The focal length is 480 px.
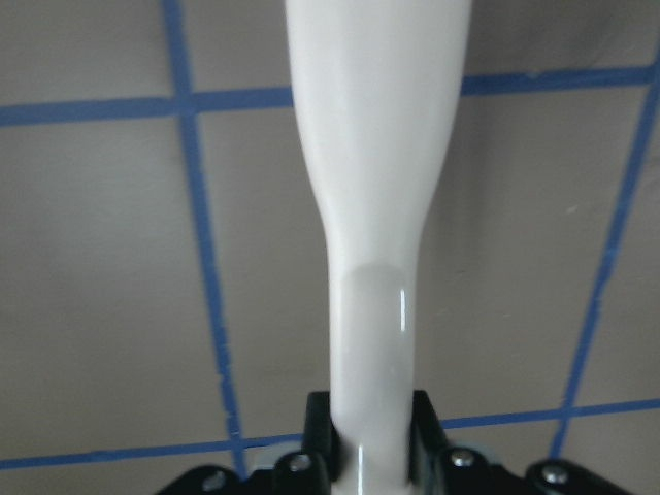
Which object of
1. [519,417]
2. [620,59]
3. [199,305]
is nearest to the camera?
[620,59]

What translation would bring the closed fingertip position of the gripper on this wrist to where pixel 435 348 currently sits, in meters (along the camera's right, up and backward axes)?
(0.060, -0.011, -0.172)

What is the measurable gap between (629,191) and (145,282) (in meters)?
0.297

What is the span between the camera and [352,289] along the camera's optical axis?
0.136 m

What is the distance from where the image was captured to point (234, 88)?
0.788 ft

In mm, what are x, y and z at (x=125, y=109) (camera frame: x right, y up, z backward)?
(-104, 70, -240)

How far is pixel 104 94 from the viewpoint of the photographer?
23.6 cm

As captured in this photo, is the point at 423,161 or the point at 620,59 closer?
the point at 423,161

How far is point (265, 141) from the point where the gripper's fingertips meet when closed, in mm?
156

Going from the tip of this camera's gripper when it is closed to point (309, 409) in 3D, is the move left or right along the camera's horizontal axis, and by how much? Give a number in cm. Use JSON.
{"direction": "left", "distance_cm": 1.9}

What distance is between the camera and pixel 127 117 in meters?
0.242

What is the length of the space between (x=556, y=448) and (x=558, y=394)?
64 millimetres

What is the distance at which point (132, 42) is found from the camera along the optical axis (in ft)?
0.742

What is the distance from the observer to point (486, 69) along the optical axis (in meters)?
0.247

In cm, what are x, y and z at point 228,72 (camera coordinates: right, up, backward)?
(-5.1, 8.7, -23.7)

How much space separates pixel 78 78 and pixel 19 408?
0.232 meters

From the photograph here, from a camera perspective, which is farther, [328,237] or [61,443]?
[61,443]

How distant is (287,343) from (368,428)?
0.185 metres

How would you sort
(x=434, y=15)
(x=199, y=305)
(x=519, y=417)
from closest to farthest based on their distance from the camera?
1. (x=434, y=15)
2. (x=199, y=305)
3. (x=519, y=417)

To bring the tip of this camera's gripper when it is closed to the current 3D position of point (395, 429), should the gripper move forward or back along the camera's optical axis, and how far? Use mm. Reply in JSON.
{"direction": "back", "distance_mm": 21}

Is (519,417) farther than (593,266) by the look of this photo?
Yes

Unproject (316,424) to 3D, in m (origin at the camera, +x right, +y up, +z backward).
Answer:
(-0.004, -0.049, -0.135)

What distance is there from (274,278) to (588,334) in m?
0.226

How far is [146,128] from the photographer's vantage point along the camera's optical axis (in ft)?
0.806

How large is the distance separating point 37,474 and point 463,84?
401 millimetres

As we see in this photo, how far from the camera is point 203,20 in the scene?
0.737 ft

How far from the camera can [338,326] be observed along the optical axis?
0.456 feet
